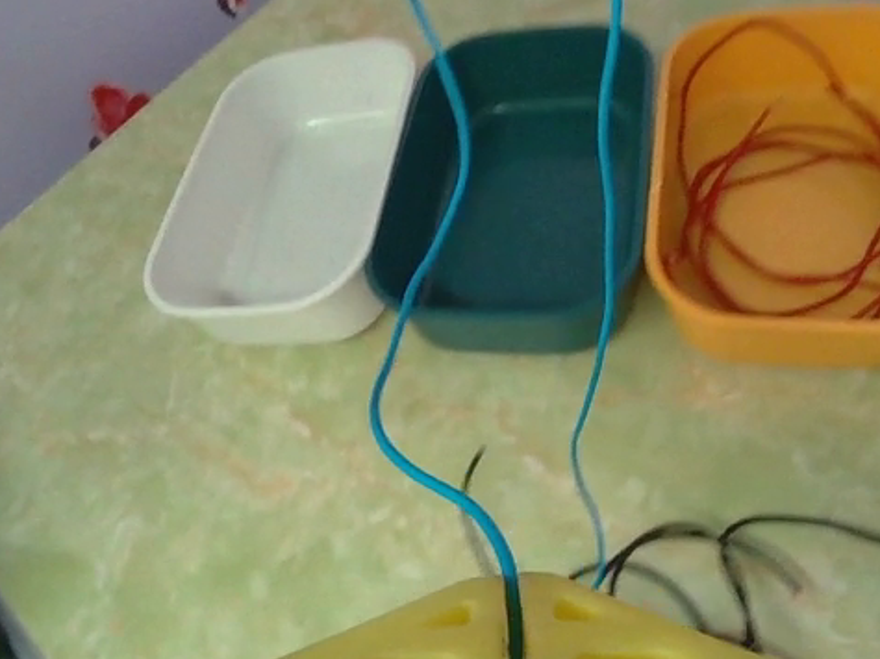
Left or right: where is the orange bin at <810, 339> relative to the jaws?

right

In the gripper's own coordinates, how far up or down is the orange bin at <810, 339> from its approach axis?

Down: 84 mm

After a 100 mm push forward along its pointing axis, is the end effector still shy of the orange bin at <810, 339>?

Yes

